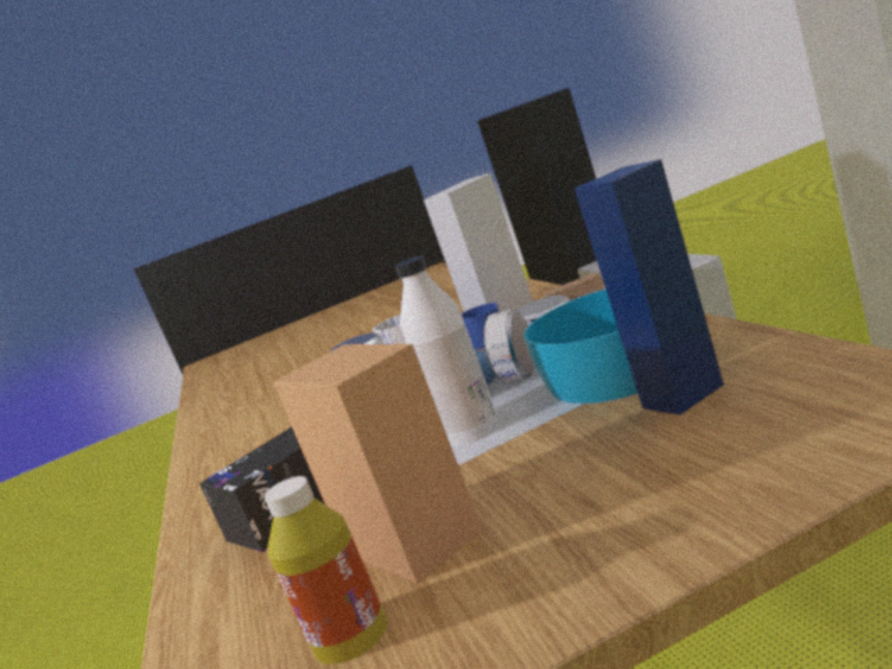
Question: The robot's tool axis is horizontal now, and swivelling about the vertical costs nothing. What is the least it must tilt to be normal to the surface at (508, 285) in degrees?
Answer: 0 degrees

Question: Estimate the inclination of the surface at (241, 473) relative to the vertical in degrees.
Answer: 90 degrees

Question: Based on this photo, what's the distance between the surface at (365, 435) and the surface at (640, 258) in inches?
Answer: 11 in

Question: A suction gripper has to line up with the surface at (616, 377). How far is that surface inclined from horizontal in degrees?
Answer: 81 degrees

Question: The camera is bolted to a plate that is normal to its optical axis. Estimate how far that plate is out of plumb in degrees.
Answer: 14 degrees

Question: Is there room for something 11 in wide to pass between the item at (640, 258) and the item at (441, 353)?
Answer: No

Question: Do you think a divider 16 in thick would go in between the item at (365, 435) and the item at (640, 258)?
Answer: No

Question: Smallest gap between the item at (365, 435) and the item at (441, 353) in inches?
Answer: 5 in

